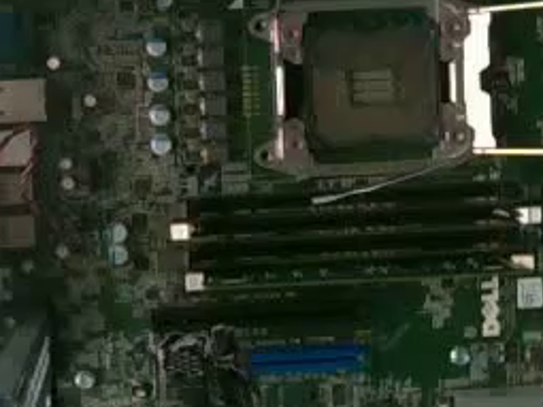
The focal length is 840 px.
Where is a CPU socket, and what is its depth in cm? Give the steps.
Pixel: (367, 67)
Opposite edges: (273, 89), (463, 82)
Apparent span = √((463 - 273)² + (89 - 82)²) = 190 px
True span ≈ 8.2 cm
Depth = focal length · true span / apparent span = 840 · 8.2 / 190 = 36.3 cm
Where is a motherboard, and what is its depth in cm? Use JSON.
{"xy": [333, 141], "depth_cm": 36.1}
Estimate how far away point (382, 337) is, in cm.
36.7
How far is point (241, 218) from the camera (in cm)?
36.0
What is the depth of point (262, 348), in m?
0.365
